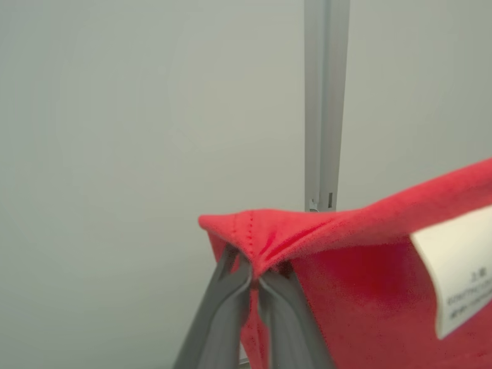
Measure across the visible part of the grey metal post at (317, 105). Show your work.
Real span ≈ 7.0 cm
Edge pixels: (304, 105), (343, 105)
Span in pixels = 343 - 304 = 39 px
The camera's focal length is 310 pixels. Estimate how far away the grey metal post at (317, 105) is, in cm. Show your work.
Depth = focal length * real span / span in pixels = 310 * 7.0 / 39 = 55.6 cm
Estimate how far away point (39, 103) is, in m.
0.432
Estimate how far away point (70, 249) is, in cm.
54.7
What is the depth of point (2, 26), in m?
0.379
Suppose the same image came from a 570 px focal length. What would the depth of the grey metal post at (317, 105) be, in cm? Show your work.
Depth = focal length * real span / span in pixels = 570 * 7.0 / 39 = 102.3 cm
